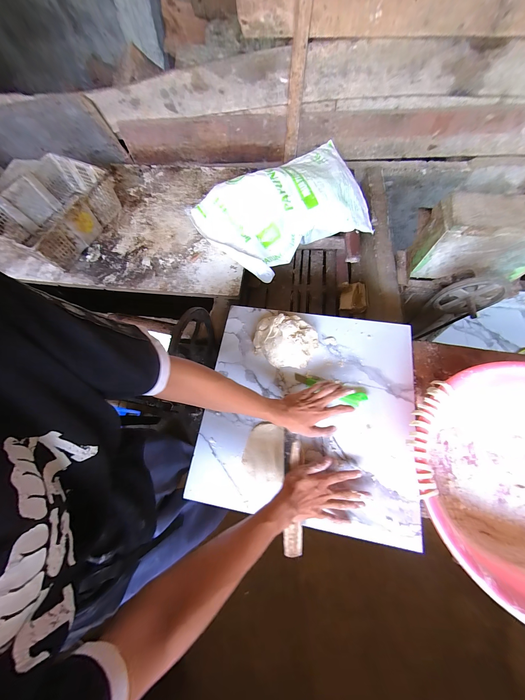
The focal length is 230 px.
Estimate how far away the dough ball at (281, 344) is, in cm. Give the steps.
Edge pixels: (252, 340), (318, 340)
Actual size ~ 16.5 cm
Apparent size = 318 - 252 = 66 px
Distance = focal length * actual size / apparent size = 230 * 16.5 / 66 = 57.5 cm
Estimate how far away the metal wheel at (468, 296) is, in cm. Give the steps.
Edge pixels: (435, 310), (508, 282)
Actual size ~ 26.2 cm
Apparent size = sqrt((508 - 435)**2 + (310 - 282)**2) = 78 px
Distance = focal length * actual size / apparent size = 230 * 26.2 / 78 = 77.3 cm
